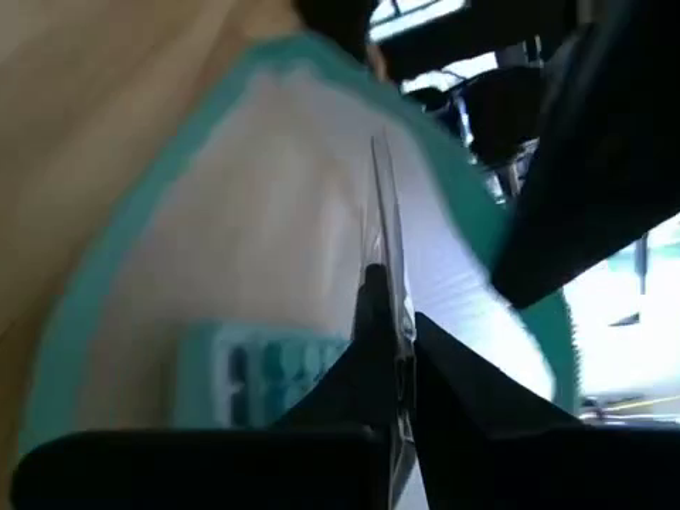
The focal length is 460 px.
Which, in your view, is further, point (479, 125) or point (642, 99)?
point (479, 125)

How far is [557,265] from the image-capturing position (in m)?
0.114

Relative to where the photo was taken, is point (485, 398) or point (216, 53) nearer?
point (485, 398)

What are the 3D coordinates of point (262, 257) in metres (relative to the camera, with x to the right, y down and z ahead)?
(-0.042, 0.001, 0.253)

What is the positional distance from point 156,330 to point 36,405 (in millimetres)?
50

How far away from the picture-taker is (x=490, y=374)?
72mm

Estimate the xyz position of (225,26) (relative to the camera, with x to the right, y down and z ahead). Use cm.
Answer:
(-6.9, -13.8, 27.8)

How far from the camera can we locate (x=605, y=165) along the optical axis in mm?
101

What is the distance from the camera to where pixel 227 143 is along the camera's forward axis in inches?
9.94

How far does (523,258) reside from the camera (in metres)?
0.116

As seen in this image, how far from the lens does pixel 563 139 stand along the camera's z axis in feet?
0.337

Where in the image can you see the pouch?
(383, 241)

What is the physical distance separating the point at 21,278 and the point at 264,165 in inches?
6.17

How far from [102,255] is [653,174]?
172 millimetres

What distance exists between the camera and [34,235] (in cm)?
14.9

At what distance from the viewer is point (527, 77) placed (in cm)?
39.5

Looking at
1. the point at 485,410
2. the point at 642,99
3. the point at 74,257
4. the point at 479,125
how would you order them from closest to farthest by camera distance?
the point at 485,410
the point at 642,99
the point at 74,257
the point at 479,125

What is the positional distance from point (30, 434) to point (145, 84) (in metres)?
0.147
